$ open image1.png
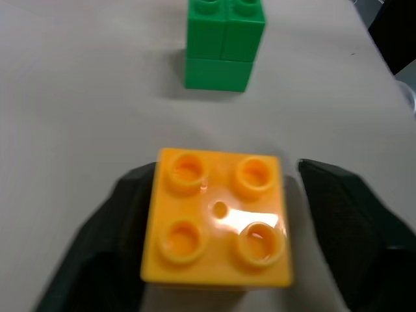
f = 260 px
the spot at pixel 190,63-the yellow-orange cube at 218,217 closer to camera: The yellow-orange cube at 218,217.
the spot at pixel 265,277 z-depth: 2.5 in.
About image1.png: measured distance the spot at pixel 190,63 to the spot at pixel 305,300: 3.8 in.
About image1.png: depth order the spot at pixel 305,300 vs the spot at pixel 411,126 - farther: The spot at pixel 411,126.
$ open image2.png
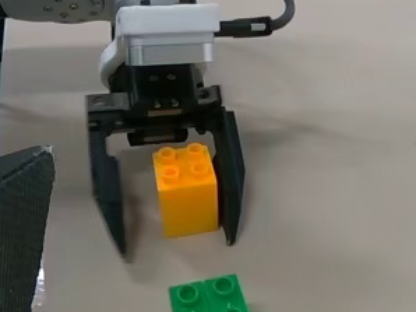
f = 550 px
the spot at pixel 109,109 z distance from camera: 11.7 in.
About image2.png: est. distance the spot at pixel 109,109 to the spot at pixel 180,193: 2.4 in.
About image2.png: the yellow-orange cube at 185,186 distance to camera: 10.9 in.
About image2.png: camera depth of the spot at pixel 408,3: 19.5 in.
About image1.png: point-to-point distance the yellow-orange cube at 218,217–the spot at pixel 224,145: 1.6 in.
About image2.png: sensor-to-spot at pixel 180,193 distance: 11.0 in.
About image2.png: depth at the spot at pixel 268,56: 16.7 in.
